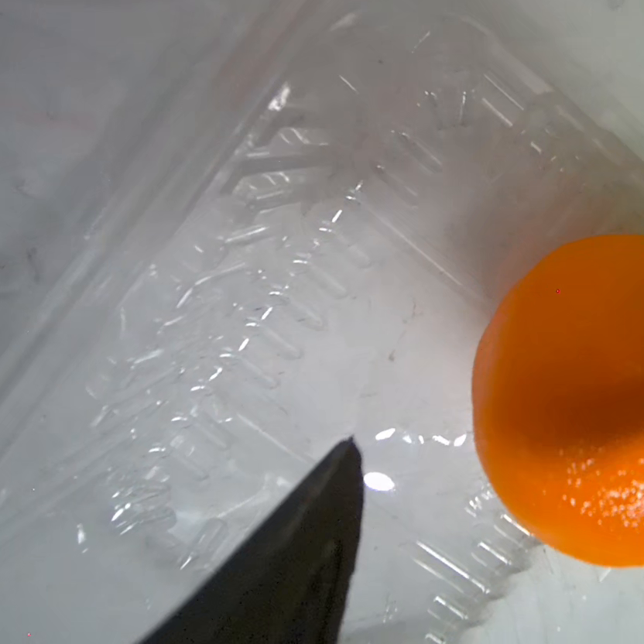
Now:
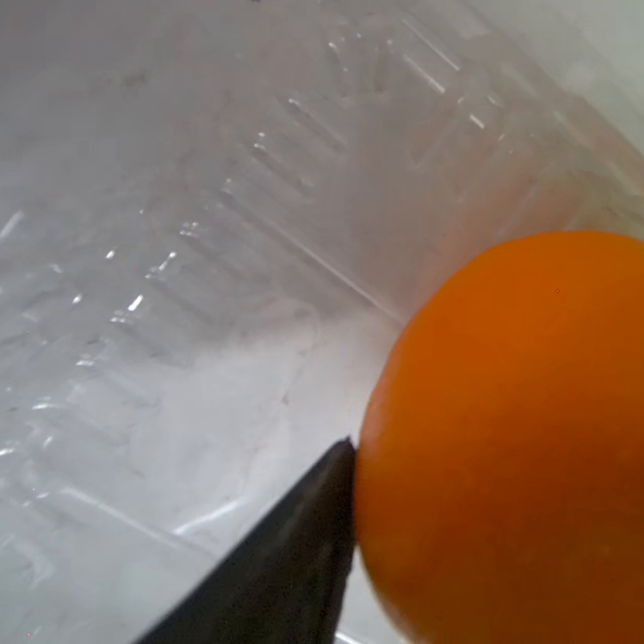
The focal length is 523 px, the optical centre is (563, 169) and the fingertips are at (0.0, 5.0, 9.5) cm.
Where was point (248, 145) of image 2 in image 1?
[372, 165]
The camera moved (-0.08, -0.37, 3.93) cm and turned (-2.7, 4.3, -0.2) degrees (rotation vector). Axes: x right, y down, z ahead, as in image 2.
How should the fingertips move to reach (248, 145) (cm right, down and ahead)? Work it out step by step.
In image 1: (372, 165)
Lens distortion: small
Without the rotation = (372, 165) rotated by (2.7, -4.3, 0.2) degrees = (326, 139)
Disparity in x = 326 - 248 = 78 px
Pixels from centre = 326 - 563 = -237 px
Depth = (focal length * move right - pixels from centre * move ahead) / disparity = (523 * (-0.08) - (-237) * 3.93) / 78 = (-41.84 - (-931.41)) / 78 = 889.57 / 78 = 11.4 cm
Right of the camera = (x - centre x) * depth / focal length = (248 - 563) * 11.4 / 523 = -6.9 cm
Down from the camera = (y - centre y) * depth / focal length = (145 - 169) * 11.4 / 523 = -0.5 cm
From the fingertips = (right, down, depth) - fingertips = (-6.9, -0.5, 11.4) - (0.0, 5.0, 9.5) = (-6.9, -5.5, 1.9) cm
Between the fingers? no
